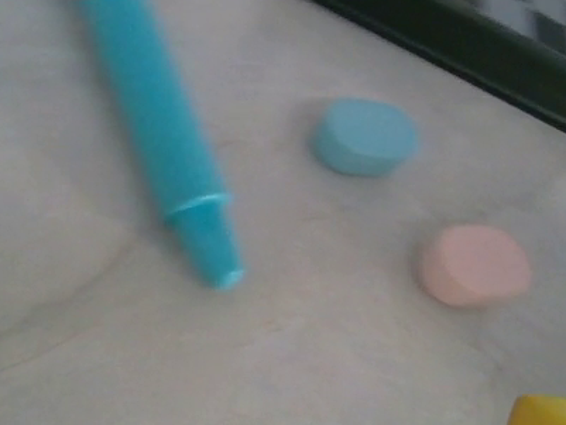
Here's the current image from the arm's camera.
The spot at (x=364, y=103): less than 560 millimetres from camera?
yes

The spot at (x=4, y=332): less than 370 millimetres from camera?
yes

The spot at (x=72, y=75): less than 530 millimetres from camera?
yes

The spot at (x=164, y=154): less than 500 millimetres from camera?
yes

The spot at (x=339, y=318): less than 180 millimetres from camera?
no

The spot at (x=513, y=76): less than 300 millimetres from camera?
no

